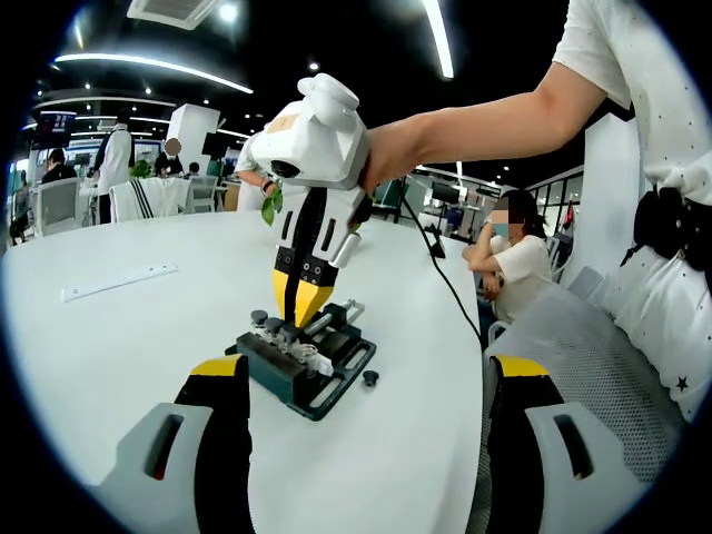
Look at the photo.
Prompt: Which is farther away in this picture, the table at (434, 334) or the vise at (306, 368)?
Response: The table

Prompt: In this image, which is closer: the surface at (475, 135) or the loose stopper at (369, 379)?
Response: The surface at (475, 135)

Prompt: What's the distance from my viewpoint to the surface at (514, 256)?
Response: 0.830 metres

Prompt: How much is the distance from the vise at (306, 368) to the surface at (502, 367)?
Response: 0.175 metres

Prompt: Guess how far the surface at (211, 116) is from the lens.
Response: 4.140 metres

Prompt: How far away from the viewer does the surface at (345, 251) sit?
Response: 0.189 metres

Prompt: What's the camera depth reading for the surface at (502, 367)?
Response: 0.081 metres

